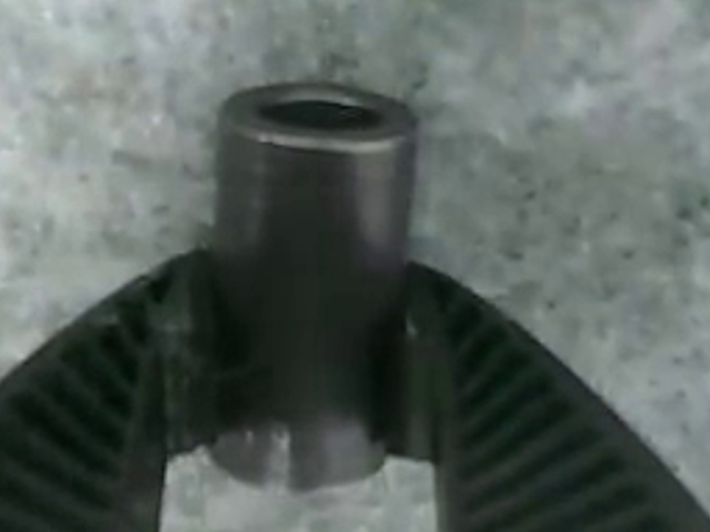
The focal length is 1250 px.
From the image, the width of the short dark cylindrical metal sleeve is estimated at 1.8cm.
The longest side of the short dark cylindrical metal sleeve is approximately 3.8cm.
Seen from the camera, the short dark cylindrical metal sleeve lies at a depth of 11.1cm.
